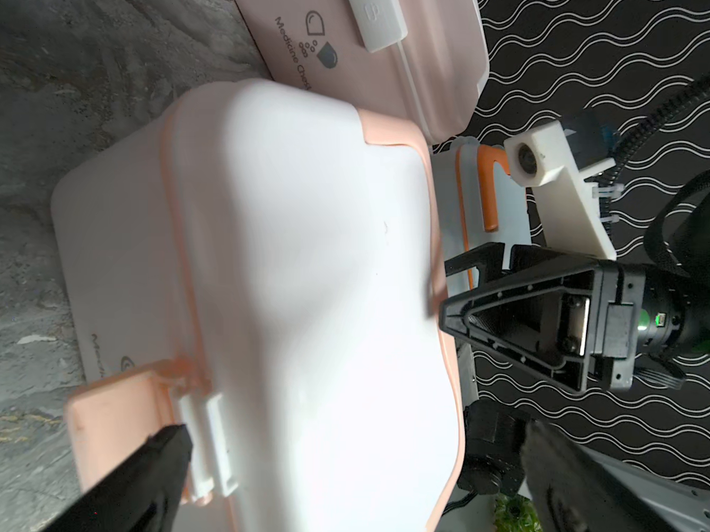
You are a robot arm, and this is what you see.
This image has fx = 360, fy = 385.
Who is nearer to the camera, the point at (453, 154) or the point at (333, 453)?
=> point at (333, 453)
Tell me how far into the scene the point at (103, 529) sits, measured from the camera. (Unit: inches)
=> 2.7
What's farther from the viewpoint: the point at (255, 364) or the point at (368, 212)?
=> point at (368, 212)
